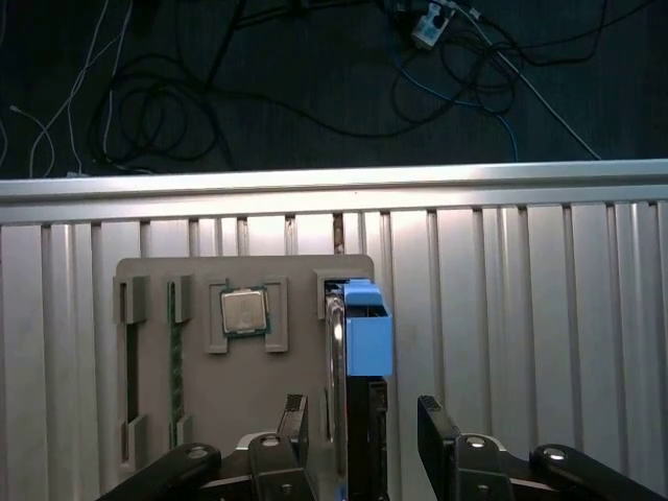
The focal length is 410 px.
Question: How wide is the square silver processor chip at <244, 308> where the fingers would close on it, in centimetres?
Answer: around 3.3 cm

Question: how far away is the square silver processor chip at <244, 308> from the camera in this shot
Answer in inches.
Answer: around 12.6 in

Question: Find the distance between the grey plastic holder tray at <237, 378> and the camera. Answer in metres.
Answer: around 0.329 m

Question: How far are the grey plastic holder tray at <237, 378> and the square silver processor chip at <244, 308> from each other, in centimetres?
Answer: around 5.8 cm

